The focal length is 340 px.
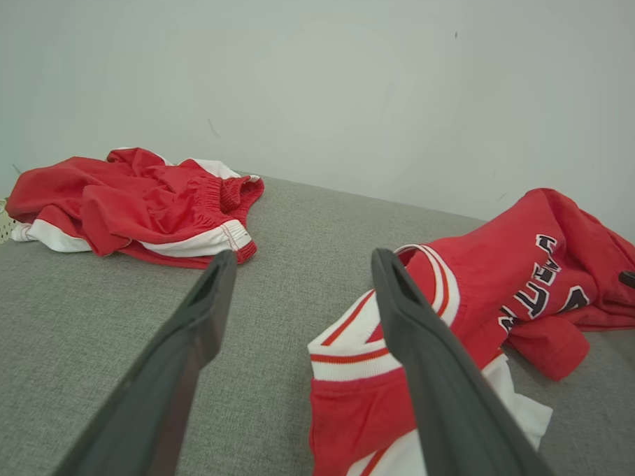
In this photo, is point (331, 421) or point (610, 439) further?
point (610, 439)

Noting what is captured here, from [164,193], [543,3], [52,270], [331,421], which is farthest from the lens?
[543,3]

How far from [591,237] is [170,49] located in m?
0.651

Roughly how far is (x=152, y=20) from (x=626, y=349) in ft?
2.474

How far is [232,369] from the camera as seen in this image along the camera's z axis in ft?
0.649

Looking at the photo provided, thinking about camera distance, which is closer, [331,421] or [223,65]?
[331,421]

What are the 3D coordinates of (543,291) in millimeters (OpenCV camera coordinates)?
(159, 37, 239)

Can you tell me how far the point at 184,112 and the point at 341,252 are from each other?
0.466 m

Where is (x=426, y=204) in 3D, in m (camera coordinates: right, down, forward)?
(0.204, -0.064, 0.646)

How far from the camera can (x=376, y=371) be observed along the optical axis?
6.13 inches

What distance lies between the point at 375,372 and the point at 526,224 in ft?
0.629

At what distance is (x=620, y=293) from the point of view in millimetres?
272

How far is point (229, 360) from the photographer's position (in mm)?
203

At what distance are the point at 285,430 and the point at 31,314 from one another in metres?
0.185

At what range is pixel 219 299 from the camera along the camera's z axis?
0.279 ft

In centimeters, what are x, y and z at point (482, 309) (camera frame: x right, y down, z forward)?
(9.7, 4.2, 20.0)

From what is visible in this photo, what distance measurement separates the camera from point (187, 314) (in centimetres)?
7.7

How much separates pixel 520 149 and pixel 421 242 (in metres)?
0.370

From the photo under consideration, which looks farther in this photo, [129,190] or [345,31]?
[345,31]

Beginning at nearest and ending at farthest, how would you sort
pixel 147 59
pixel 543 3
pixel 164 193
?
pixel 164 193 < pixel 543 3 < pixel 147 59

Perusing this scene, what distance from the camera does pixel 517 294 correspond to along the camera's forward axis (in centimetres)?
23.0

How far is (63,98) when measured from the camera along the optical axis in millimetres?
611

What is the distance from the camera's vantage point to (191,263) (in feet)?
0.851
